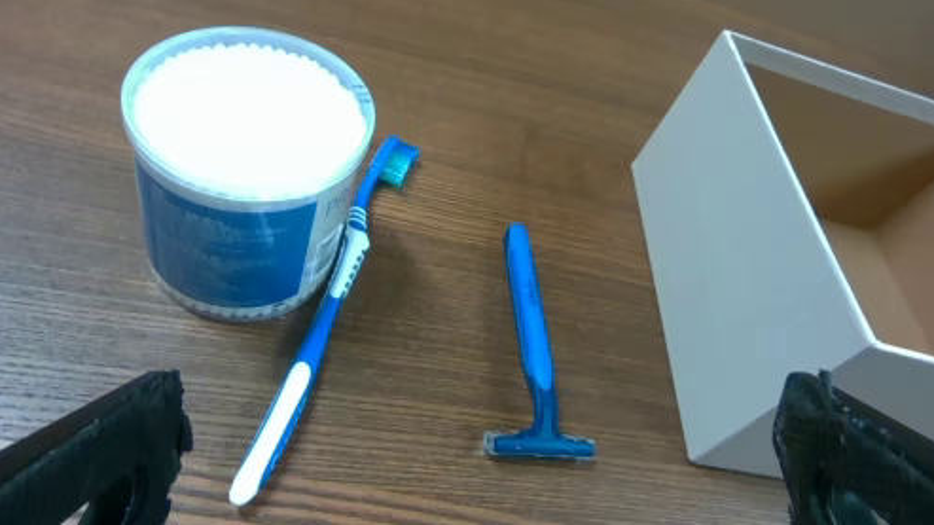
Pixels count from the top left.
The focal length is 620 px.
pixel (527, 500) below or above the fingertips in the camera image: Below.
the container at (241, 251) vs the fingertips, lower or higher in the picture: Higher.
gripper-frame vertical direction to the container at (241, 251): Down.
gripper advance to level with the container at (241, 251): 10.0 centimetres.
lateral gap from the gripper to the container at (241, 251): 7.9 centimetres to the left.
